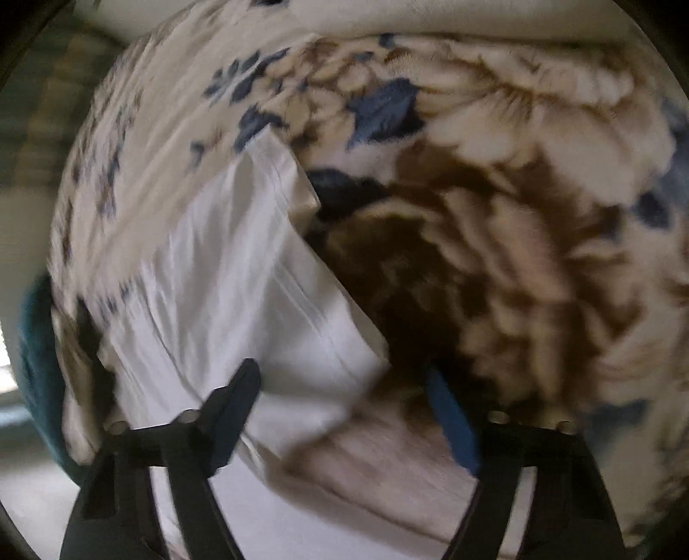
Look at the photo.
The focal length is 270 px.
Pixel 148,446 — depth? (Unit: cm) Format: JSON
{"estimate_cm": 5.6}
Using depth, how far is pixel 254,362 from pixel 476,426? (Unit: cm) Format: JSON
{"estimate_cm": 9.8}
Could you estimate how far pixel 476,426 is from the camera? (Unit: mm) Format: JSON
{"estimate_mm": 64}
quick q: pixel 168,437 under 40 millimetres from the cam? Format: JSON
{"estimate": false}
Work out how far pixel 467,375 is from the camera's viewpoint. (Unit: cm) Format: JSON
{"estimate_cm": 9.1}
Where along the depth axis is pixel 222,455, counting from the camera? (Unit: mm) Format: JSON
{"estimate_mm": 70}
